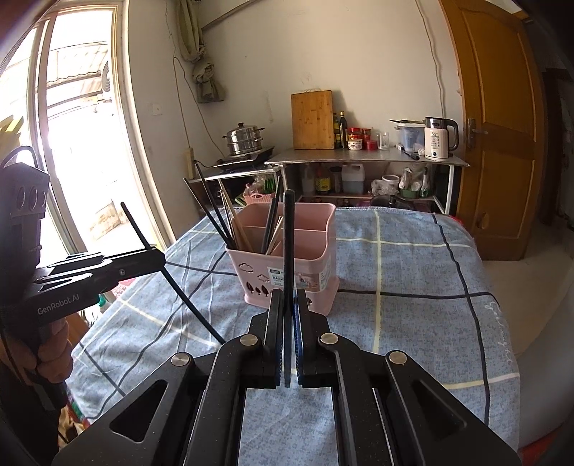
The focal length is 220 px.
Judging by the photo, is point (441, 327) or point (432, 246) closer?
point (441, 327)

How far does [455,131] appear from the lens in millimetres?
796

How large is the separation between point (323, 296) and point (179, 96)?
170.2cm

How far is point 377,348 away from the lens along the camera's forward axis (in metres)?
0.242

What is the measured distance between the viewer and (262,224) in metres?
0.367

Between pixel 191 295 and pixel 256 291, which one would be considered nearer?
pixel 256 291

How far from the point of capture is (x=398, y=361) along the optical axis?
6.1 cm

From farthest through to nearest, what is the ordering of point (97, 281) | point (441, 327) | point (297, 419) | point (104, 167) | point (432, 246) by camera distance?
point (104, 167) > point (432, 246) > point (441, 327) > point (297, 419) > point (97, 281)

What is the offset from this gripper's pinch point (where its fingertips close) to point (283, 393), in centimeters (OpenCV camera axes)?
(-0.4, 14.4, 8.6)

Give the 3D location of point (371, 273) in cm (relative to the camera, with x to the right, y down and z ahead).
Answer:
(15.1, 5.8, 36.3)

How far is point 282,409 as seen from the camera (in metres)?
0.198

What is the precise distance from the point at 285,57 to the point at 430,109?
1.120m

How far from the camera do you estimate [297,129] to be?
1.476 meters

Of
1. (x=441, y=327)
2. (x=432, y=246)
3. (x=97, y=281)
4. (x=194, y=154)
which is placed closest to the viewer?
(x=97, y=281)

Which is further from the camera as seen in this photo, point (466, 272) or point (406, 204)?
point (406, 204)

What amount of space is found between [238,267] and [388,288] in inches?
9.54

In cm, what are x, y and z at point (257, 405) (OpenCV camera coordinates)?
(-3.3, 19.4, 20.6)

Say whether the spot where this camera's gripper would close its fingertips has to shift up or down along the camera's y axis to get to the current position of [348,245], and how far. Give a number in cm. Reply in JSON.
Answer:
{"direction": "up", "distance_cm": 2.7}

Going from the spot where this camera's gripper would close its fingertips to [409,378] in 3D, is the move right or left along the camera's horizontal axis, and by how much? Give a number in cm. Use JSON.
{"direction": "right", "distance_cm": 3.9}

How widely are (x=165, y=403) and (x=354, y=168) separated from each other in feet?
5.096

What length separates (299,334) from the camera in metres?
0.085

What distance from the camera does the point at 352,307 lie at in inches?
12.36

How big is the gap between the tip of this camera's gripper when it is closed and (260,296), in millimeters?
224

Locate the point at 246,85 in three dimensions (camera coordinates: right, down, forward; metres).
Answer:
(-0.314, -1.238, 1.424)

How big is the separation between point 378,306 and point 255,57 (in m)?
1.850

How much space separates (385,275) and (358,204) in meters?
1.253

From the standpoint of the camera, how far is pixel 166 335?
31.0 cm
